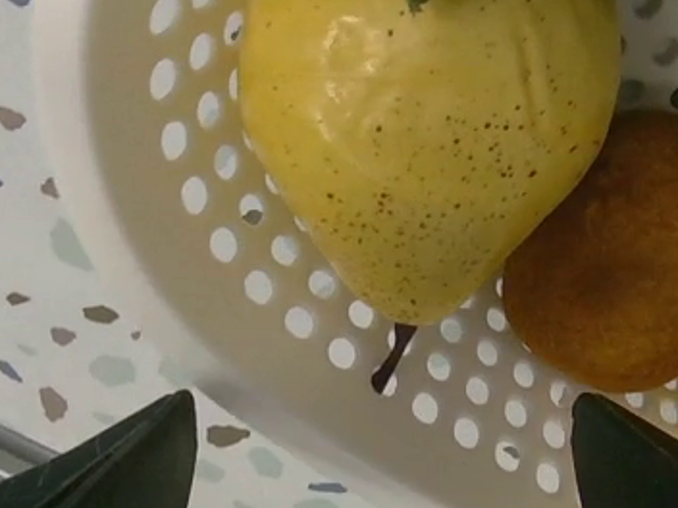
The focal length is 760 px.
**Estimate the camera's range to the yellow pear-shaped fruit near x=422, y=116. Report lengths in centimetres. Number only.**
11.8

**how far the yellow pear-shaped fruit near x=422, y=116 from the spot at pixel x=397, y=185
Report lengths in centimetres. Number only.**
1.3

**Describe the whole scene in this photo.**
A yellow, speckled pear-shaped fruit and a rounded brownish-orange item sit in a pale container full of holes. The container rests on a white surface with scattered colored flecks. Two dark gripper fingers reach in from the bottom corners.

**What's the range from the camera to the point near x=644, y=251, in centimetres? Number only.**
15.1

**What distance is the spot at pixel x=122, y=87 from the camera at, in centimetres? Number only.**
12.5

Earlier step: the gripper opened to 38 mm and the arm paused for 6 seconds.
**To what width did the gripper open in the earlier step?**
The gripper opened to 38 mm.

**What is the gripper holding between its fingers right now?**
The gripper doesn't appear to be holding anything; its fingers are open.

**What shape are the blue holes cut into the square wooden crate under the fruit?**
It's a pale plastic basket with round holes, not a wooden crate.

